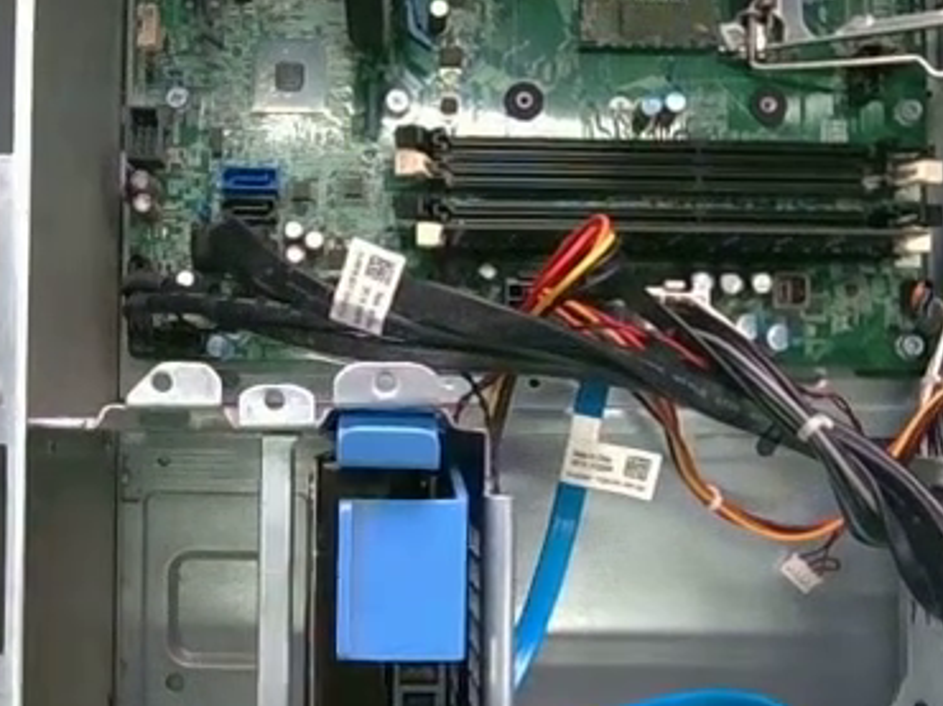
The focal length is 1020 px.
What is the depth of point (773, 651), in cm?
32.1
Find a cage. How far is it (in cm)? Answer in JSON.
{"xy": [207, 630], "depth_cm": 31.7}
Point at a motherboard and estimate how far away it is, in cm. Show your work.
Pixel: (590, 39)
Edges: (134, 74), (929, 80)
Size in pixels = sqrt((929 - 134)^2 + (80 - 74)^2) = 795 px
Physical size: about 24.2 cm
Distance = focal length * physical size / size in pixels = 1020 * 24.2 / 795 = 31.0 cm
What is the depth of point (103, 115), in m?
0.27
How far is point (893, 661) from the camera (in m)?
0.32
